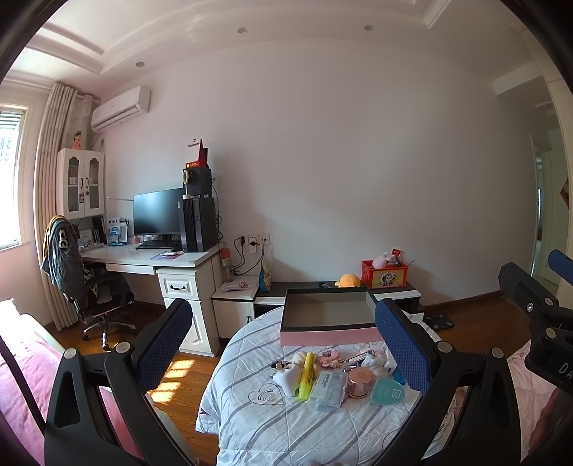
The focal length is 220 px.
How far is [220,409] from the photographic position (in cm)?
31.5

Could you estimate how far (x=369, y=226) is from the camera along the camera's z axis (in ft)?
5.318

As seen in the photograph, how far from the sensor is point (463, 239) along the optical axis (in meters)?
1.557

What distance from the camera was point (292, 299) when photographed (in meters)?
0.714

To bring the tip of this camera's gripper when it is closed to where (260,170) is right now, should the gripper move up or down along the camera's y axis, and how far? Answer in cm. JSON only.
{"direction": "up", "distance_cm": 53.4}

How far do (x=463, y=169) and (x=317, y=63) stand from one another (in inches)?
64.35

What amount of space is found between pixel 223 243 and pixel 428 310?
6.405 feet

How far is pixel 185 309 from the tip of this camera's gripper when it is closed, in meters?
0.058

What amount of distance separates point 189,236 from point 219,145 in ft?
2.552

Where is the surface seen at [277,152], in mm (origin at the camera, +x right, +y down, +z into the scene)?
(-32, -638, 1596)

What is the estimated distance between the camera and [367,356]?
0.382 meters

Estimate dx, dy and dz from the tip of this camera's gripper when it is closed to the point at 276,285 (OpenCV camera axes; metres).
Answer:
(-0.040, 0.343, 1.548)

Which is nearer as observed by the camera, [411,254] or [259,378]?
[259,378]

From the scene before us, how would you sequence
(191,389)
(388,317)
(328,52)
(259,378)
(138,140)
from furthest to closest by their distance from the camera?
1. (138,140)
2. (328,52)
3. (191,389)
4. (259,378)
5. (388,317)

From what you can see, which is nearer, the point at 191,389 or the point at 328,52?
the point at 191,389

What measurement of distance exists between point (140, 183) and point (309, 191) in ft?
5.090

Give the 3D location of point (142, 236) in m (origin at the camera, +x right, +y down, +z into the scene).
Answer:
(-1.276, 0.002, 1.737)

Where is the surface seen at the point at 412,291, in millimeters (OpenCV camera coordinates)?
(941, 400, 1363)

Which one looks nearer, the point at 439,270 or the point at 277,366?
the point at 277,366

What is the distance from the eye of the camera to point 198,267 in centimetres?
127.3

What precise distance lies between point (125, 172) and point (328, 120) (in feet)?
6.365

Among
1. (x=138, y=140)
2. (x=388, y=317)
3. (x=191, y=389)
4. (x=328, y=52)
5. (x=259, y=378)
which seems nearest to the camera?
(x=388, y=317)

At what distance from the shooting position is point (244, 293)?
56.53 inches

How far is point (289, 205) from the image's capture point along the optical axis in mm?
1647

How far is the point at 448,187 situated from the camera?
1.511 metres

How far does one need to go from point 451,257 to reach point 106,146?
369.4 centimetres

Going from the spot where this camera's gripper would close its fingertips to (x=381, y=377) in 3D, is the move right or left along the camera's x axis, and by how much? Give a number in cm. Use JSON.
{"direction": "right", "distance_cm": 19.5}
